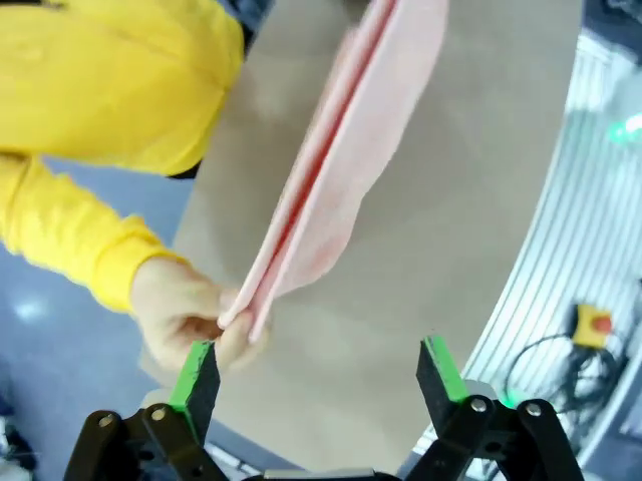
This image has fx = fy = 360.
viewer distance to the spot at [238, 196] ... 25.8 in
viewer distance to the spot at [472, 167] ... 22.1 in
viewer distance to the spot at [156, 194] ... 66.9 in
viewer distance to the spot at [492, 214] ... 21.9 in
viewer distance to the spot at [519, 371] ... 26.8 in
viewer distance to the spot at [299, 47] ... 24.4 in
